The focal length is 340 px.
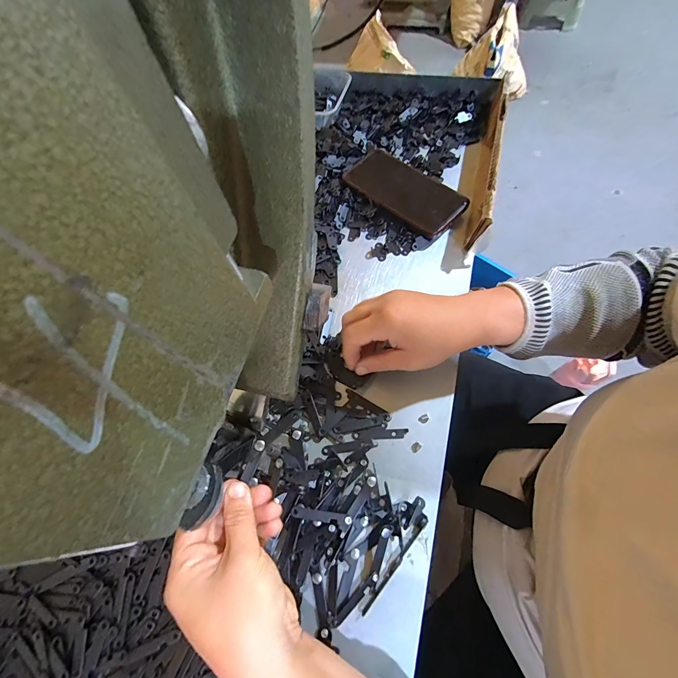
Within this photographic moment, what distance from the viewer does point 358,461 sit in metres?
0.318

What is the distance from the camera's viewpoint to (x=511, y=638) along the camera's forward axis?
35.7 cm

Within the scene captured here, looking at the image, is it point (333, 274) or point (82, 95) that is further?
point (333, 274)

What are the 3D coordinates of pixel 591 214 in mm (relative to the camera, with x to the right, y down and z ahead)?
(1104, -544, 1473)

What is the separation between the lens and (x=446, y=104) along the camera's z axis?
1.737ft

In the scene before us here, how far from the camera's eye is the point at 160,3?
0.303 ft

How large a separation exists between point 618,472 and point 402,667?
21.7 centimetres

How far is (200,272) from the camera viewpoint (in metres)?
0.091

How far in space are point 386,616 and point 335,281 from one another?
1.085 feet

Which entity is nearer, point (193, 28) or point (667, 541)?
point (193, 28)

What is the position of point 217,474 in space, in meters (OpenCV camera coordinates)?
(-0.050, 0.056, 0.140)

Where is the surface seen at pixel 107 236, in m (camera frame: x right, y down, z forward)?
(-0.043, -0.019, 0.062)

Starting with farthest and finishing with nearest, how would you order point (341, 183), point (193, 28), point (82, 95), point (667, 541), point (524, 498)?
point (341, 183), point (524, 498), point (667, 541), point (193, 28), point (82, 95)

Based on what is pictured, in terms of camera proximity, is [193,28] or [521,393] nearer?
[193,28]

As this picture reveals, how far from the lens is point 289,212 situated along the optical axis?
14.5 cm

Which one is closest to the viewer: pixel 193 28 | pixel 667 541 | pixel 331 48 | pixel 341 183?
pixel 193 28

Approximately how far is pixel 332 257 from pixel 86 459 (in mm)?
383

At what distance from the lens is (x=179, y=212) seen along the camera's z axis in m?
0.079

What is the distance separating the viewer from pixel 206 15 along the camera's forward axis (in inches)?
4.26

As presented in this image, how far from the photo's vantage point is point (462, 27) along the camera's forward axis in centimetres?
206.6

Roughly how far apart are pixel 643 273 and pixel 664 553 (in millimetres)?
223

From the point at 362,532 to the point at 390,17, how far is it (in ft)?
9.546
